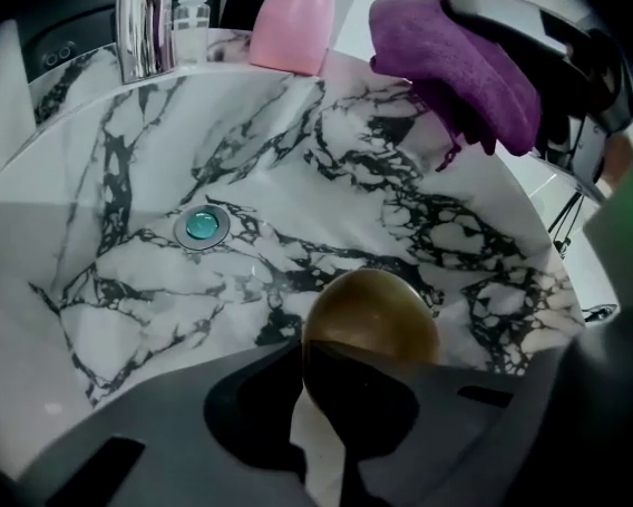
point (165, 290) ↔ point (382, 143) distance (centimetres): 27.7
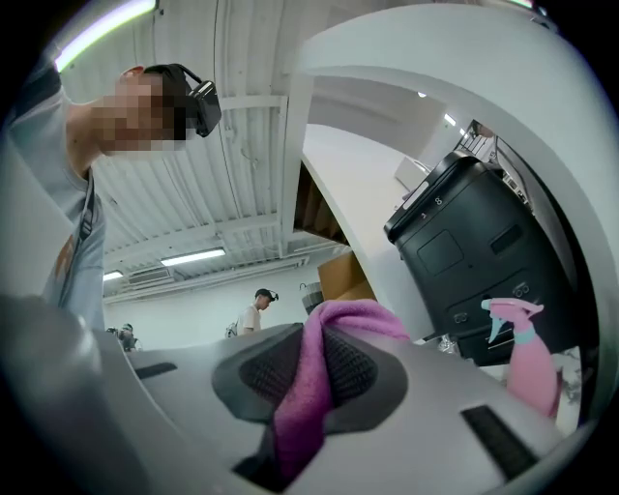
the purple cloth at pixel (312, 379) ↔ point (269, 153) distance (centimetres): 211.4
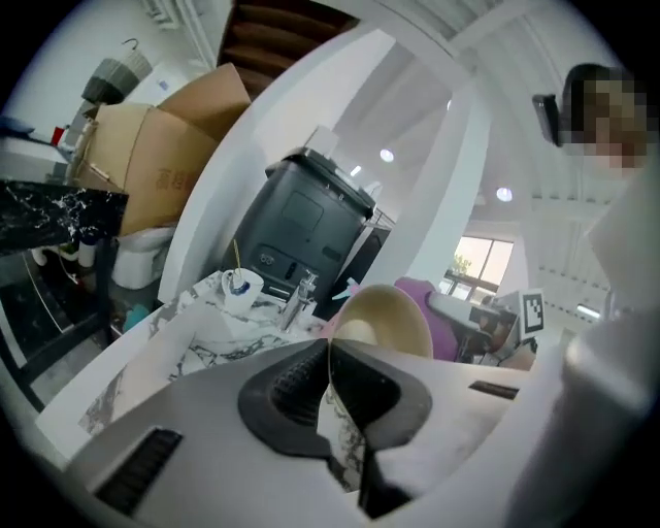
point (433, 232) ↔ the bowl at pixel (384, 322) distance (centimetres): 55.0
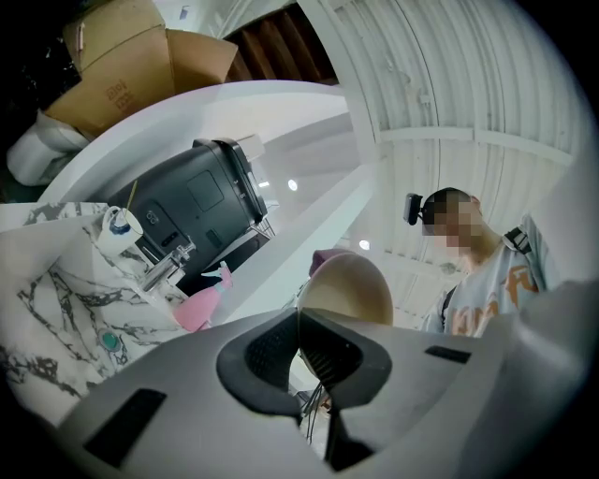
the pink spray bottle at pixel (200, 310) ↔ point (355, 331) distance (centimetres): 40.9
